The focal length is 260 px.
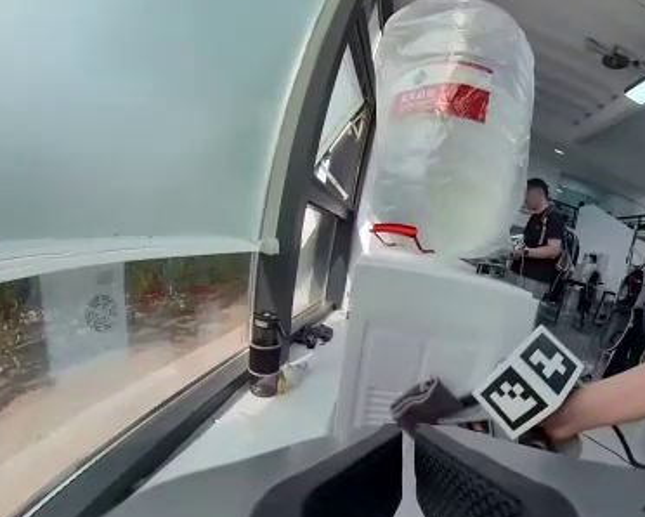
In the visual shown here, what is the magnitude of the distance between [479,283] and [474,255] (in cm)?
8.9

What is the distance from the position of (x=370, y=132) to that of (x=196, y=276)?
1485mm

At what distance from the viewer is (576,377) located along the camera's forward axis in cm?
14.9

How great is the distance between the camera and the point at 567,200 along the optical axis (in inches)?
134.78

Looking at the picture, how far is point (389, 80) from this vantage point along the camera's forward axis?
0.407 meters

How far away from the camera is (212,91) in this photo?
1.878 feet

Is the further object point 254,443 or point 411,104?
point 254,443

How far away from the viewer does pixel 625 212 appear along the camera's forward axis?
2.776 m

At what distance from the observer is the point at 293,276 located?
0.937m

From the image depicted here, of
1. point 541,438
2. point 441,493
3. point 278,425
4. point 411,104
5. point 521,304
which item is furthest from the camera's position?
point 278,425

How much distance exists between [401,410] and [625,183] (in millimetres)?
4466

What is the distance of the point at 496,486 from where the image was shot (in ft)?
0.139

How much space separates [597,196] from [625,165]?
1.715m

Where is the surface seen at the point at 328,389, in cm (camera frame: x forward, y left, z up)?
(79.7, -0.3, -42.1)

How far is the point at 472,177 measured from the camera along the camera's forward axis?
328mm

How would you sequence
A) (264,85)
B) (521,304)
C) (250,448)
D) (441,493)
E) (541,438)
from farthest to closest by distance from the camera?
(264,85) → (250,448) → (521,304) → (541,438) → (441,493)

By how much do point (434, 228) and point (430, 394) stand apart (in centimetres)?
24.0

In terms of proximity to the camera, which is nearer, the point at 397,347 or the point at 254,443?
the point at 397,347

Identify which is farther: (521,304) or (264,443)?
(264,443)

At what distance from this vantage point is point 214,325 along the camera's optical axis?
83.6 cm

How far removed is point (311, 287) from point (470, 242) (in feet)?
4.689

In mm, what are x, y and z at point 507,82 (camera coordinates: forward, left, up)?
(306, -259, 289)

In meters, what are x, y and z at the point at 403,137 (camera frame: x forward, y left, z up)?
(0.372, -0.112, 0.186)
